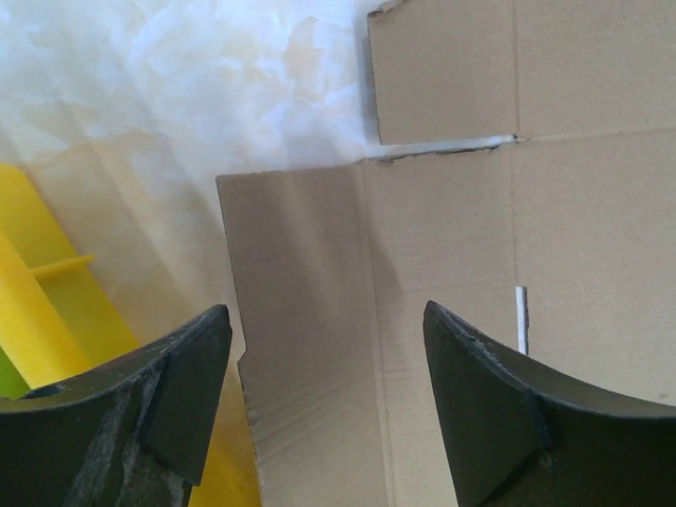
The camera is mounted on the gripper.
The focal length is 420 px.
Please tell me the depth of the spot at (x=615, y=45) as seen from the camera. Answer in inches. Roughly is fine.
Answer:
6
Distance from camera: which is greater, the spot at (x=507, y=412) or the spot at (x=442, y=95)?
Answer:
spot at (x=442, y=95)
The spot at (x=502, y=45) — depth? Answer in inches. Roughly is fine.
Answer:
6
